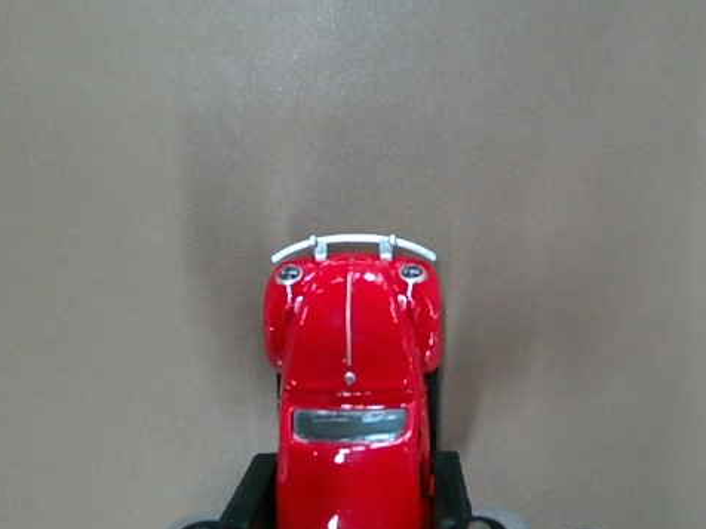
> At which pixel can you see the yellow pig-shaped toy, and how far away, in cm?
I don't see any yellow pig-shaped toy in this image.
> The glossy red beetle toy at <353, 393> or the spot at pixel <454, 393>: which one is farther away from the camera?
the spot at pixel <454, 393>
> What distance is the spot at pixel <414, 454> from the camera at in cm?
13.4 cm
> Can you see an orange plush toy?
no
